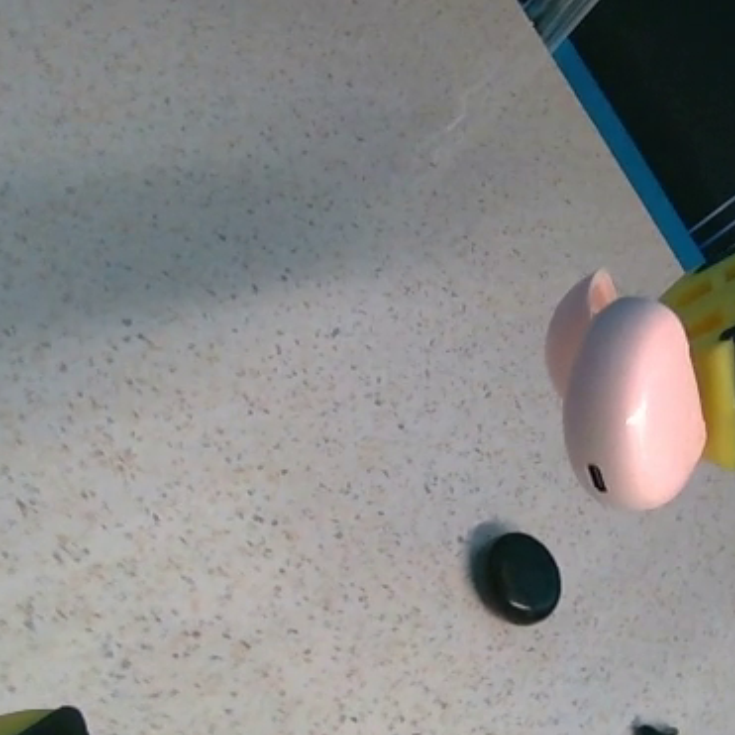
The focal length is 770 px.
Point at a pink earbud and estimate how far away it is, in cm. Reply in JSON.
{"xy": [617, 351], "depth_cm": 15.7}
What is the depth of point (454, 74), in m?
0.590
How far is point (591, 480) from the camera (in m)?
0.167
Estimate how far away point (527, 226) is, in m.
0.564
